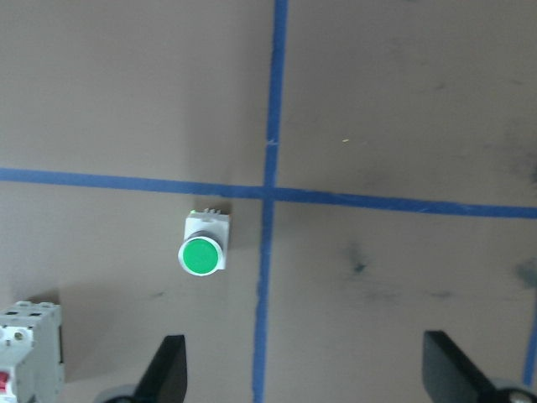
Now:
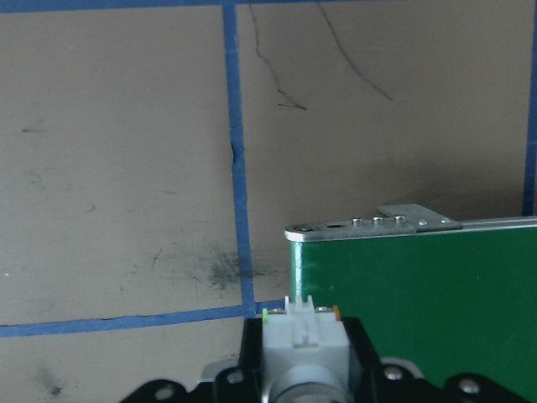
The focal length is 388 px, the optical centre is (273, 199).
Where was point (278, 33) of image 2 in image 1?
out of view
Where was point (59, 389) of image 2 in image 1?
[362, 266]
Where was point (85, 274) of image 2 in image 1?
[418, 152]
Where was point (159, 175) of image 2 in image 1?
[511, 63]
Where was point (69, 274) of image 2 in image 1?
[403, 150]
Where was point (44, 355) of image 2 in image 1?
[358, 229]
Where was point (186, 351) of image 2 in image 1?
[490, 246]
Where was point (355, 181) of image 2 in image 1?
out of view
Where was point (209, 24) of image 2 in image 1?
out of view
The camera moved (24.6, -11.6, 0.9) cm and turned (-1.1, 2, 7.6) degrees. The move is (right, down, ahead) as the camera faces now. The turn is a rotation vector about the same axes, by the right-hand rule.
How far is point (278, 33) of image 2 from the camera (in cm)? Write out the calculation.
Match in image 1: out of view, so can't triangulate
Depth by eye: about 28.6 cm
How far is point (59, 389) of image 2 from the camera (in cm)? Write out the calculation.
Match in image 1: (362, 266)
Lens distortion: small
With the camera's turn undone = (362, 266) rotated by (1.1, -2, -7.6) degrees = (355, 247)
Parallax in x = 355 - 59 = 296 px
Pixels from centre = 355 - 273 = 82 px
Depth = (focal length * move right - pixels from centre * move ahead) / parallax = (388 * 24.6 - 82 * 0.9) / 296 = (9544.8 - 73.8) / 296 = 9471 / 296 = 32.0 cm
